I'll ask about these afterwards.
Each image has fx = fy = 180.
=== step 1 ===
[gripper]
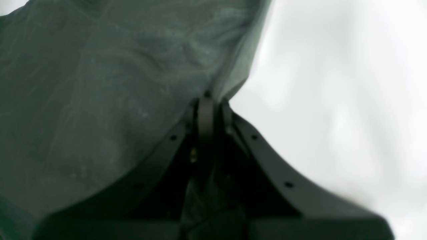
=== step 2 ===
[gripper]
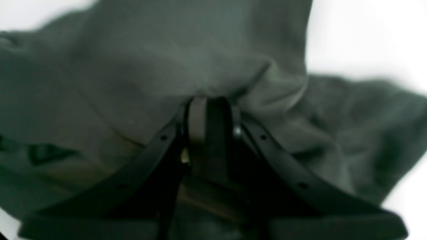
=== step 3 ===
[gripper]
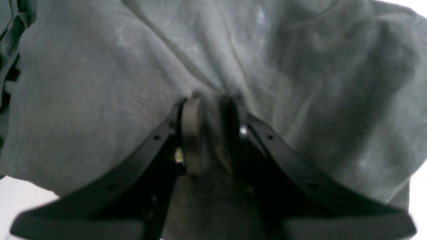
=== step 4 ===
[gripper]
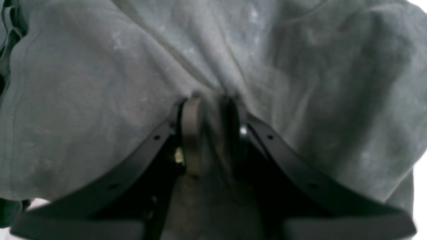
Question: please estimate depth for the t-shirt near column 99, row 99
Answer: 11.2 cm.

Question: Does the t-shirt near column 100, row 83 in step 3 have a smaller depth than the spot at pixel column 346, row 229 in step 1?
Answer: No.

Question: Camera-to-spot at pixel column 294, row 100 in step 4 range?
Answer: 10.7 cm.

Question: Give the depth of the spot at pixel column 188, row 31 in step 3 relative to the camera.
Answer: 11.2 cm.

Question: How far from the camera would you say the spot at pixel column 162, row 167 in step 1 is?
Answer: 6.7 cm.

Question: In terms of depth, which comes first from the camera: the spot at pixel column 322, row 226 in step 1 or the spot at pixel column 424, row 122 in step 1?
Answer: The spot at pixel column 322, row 226 in step 1.

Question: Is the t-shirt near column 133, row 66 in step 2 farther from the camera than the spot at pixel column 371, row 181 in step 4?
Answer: Yes.

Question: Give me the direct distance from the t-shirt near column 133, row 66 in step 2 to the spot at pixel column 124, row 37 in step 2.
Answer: 2.3 cm.

